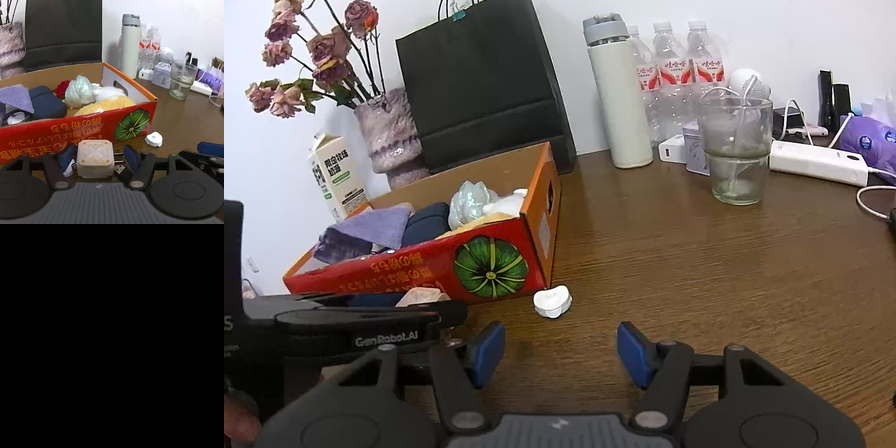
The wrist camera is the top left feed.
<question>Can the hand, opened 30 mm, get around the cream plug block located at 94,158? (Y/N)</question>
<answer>N</answer>
